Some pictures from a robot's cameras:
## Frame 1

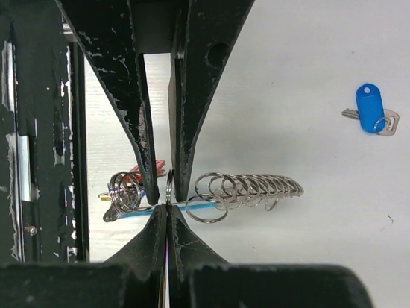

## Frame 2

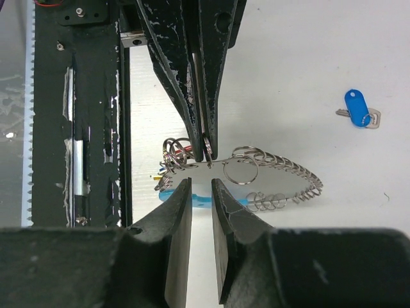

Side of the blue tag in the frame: right.
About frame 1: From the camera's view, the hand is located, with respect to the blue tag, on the left.
